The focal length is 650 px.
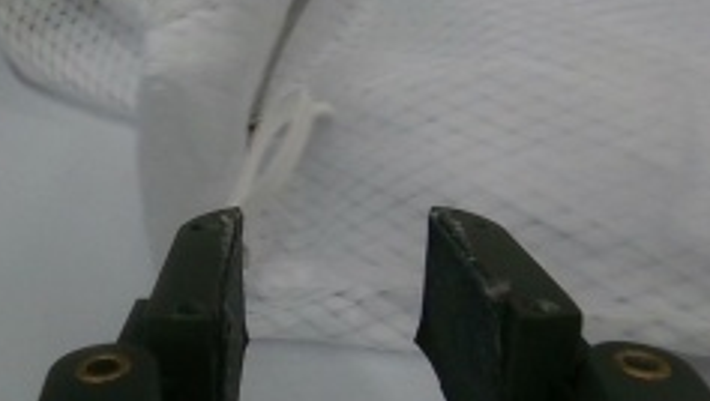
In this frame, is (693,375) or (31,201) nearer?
(693,375)

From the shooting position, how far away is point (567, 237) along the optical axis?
0.566 feet

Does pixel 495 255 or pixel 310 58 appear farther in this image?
pixel 310 58

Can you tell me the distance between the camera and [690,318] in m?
0.157

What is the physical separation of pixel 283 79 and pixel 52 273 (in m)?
0.101

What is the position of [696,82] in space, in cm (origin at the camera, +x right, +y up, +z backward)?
(9.5, 3.3, -19.4)

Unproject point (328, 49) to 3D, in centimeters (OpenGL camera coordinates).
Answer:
(-1.0, 5.1, -22.4)

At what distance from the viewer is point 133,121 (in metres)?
0.237

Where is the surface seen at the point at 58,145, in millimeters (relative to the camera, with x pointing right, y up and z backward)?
(-113, 21, -239)

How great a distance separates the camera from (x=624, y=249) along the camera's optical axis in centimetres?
16.9

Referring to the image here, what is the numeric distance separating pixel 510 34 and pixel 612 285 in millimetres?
90

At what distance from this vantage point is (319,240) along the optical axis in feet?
0.605

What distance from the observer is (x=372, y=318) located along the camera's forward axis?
6.91 inches

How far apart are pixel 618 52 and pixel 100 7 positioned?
7.20 inches

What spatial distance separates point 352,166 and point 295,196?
1.9 centimetres

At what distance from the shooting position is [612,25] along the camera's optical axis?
0.216 metres

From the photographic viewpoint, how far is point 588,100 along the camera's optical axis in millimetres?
191

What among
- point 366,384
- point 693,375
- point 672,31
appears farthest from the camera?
point 672,31

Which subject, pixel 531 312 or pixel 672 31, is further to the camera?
pixel 672 31

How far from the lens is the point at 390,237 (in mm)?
182

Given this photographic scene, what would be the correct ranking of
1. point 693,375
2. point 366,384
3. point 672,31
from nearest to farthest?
1. point 693,375
2. point 366,384
3. point 672,31

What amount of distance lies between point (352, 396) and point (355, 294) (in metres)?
0.027
